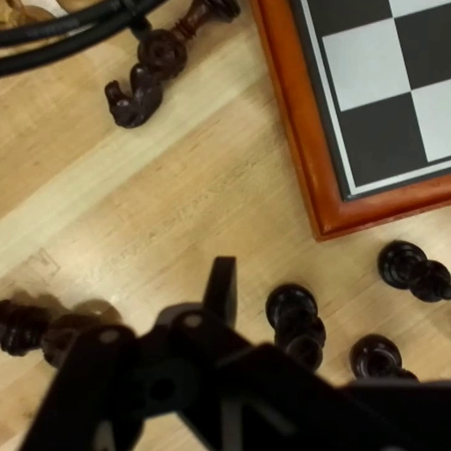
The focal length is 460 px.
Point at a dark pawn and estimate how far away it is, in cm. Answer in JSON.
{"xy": [290, 307], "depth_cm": 23.7}
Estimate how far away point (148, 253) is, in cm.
27.1
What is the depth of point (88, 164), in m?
0.263
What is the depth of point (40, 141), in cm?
26.0
